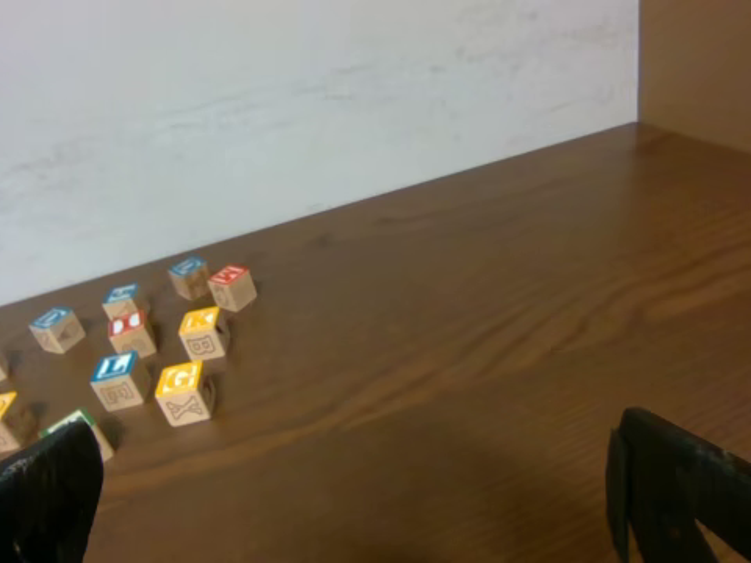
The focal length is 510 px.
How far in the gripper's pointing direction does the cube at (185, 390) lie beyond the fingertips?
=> Roughly 8.2 inches.
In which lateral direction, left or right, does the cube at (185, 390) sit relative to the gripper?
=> Left.
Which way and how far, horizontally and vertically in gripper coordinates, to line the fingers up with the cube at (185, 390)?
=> Left 4.3 inches, then down 5.5 inches.
